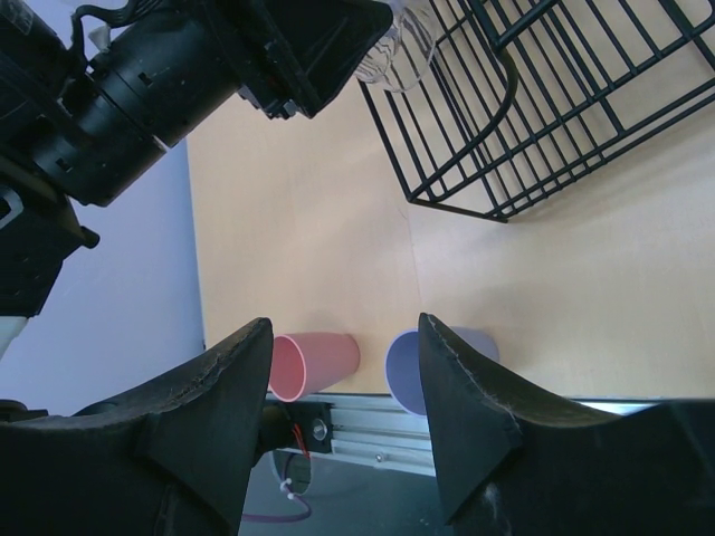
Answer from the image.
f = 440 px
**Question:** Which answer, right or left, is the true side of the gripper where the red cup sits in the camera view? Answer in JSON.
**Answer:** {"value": "left"}

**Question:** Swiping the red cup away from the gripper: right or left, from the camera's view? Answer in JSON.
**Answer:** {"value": "left"}

